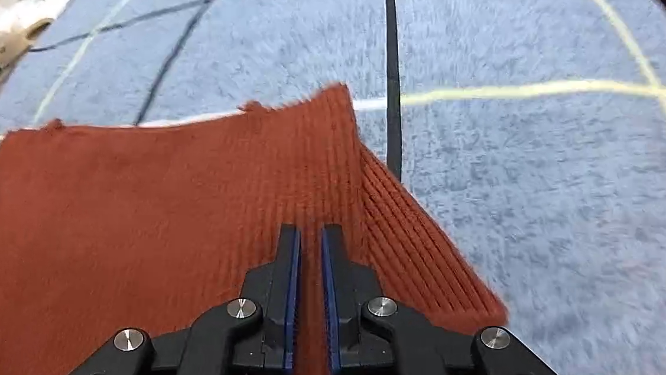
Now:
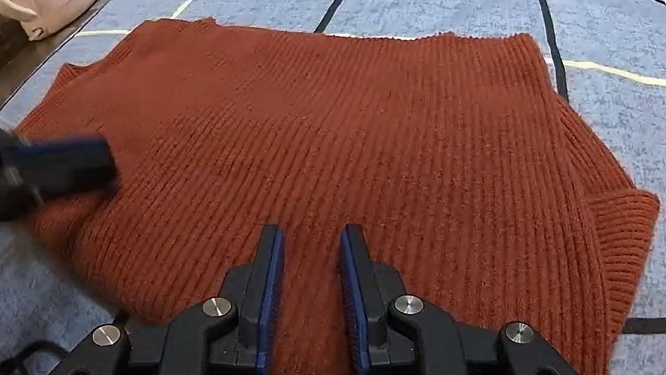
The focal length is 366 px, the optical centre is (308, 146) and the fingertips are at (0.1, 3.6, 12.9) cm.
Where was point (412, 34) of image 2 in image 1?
[220, 109]
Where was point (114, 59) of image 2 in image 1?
out of view
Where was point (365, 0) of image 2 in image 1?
[188, 67]
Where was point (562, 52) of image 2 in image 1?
[404, 82]
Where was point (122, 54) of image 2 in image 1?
out of view
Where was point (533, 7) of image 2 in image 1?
[376, 24]
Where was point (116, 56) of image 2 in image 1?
out of view
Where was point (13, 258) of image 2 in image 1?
out of view
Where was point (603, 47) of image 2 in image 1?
[466, 56]
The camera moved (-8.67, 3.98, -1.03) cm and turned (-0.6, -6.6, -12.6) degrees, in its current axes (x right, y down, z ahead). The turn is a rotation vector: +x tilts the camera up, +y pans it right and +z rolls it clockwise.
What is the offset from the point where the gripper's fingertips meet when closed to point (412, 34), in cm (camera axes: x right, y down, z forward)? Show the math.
Match in image 1: (220, 109)
Lens distortion: small
Corrected for the turn = (220, 109) rotated by (0.6, 6.6, 12.6) degrees = (274, 92)
Shift in x = 274 - 412 = -138 px
Pixels from centre = 274 - 308 = -34 px
Depth = (focal length * move right - pixels from centre * move ahead) / shift = (366 * (-8.67) - (-34) * (-1.03)) / (-138) = (-3173.22 - 35.02) / (-138) = -3208.24 / (-138) = 23.2 cm
Right of the camera ~ 7.1 cm
Down from the camera ~ -7.6 cm
From the fingertips = (right, down, depth) - fingertips = (7.1, -7.6, 23.2) - (0.1, 3.6, 12.9) = (7.0, -11.2, 10.3) cm
Is that point where the fingertips would close? no
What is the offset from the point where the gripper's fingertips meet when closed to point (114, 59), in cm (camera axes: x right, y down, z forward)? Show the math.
Match in image 1: out of view, so can't triangulate
Depth by eye ~ 25.6 cm
Right of the camera ~ -15.5 cm
Down from the camera ~ -7.0 cm
From the fingertips = (right, down, depth) - fingertips = (-15.5, -7.0, 25.6) - (0.1, 3.6, 12.9) = (-15.6, -10.6, 12.7) cm
Is that point where the fingertips would close? no
